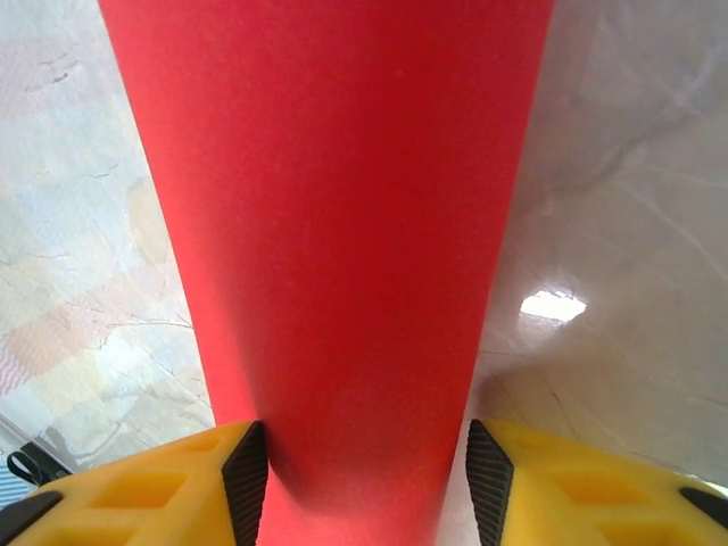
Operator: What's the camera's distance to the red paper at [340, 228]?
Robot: 69 mm or so.
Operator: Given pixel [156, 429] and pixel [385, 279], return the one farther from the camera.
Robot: Farther: pixel [156, 429]
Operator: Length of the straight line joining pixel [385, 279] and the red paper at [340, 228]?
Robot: ~11 mm
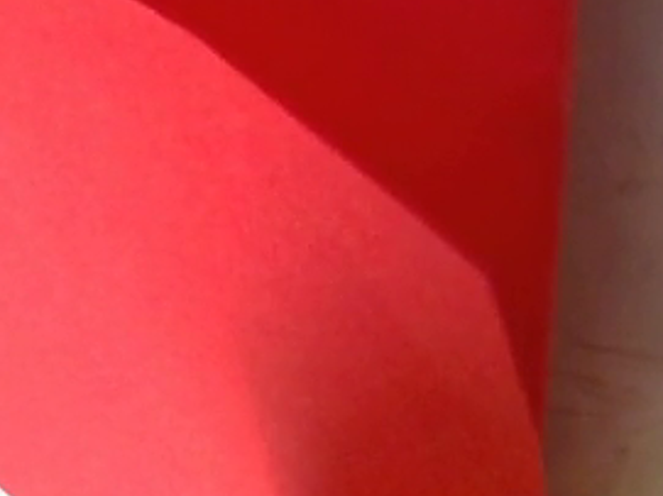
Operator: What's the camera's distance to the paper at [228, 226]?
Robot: 72 mm or so.
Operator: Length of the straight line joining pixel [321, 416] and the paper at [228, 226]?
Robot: ~16 mm
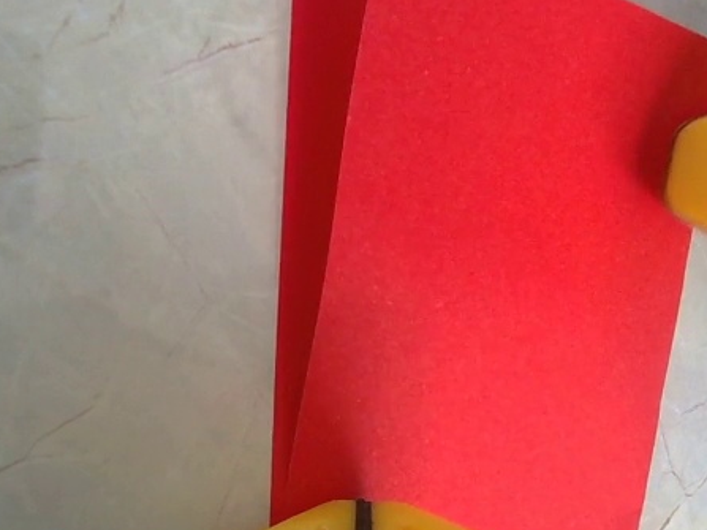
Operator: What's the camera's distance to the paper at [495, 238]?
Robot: 98 mm or so.
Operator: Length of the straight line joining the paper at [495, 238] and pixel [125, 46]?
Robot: ~59 mm
